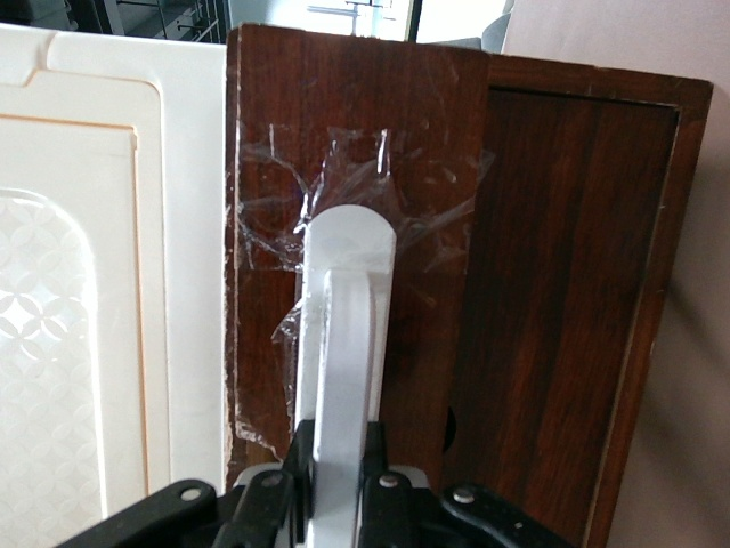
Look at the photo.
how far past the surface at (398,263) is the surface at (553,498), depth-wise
0.077 metres
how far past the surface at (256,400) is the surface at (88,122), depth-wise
0.026 metres
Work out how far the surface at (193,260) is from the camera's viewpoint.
0.205 metres
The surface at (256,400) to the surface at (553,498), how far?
0.171 metres
